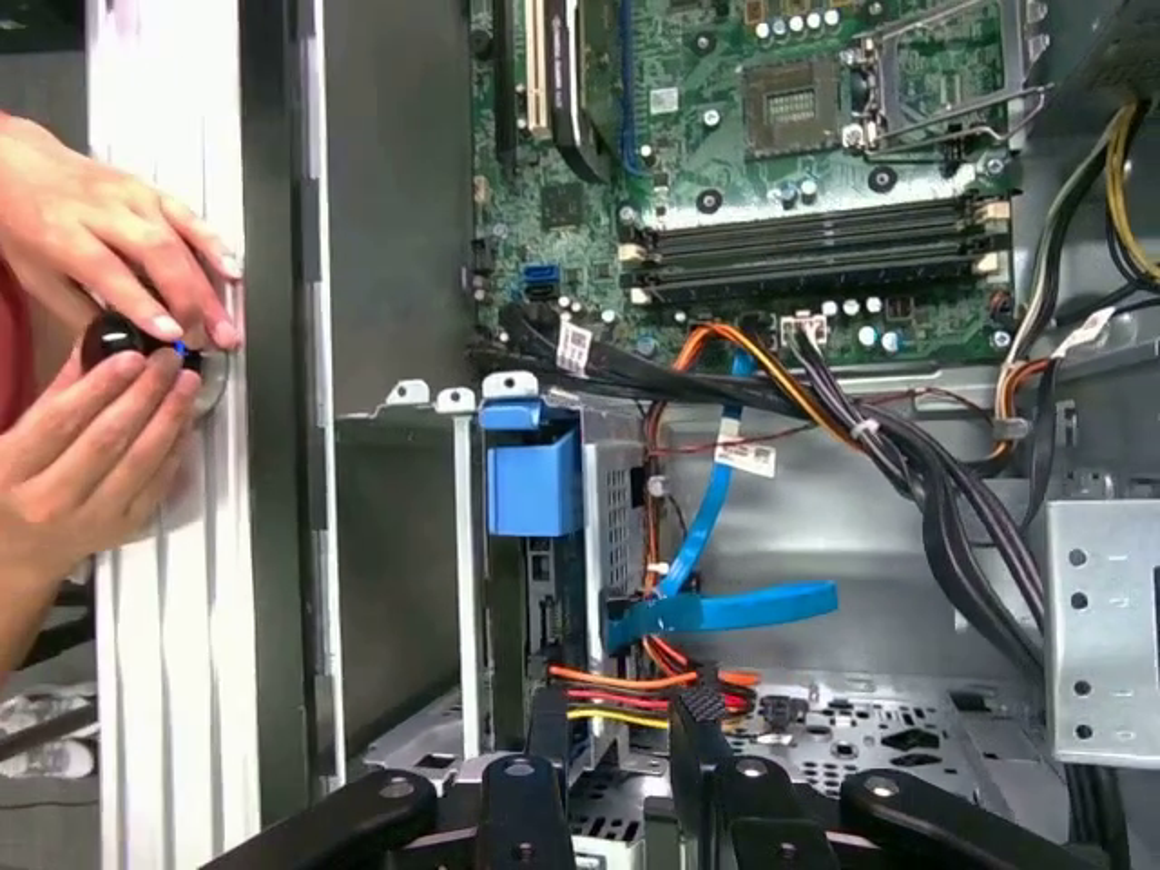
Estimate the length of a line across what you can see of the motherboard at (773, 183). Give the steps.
Actual span ≈ 24.7 cm
Opposite edges: (473, 183), (1015, 183)
Span in the image = 1015 - 473 = 542 px
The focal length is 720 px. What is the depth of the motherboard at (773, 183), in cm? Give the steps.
Depth = focal length × actual span / span in the image = 720 × 24.7 / 542 = 32.8 cm
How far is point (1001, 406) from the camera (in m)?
0.281
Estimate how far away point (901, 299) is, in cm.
30.5
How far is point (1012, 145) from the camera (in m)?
0.303
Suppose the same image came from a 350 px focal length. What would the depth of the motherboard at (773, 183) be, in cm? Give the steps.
Depth = focal length × actual span / span in the image = 350 × 24.7 / 542 = 16.0 cm
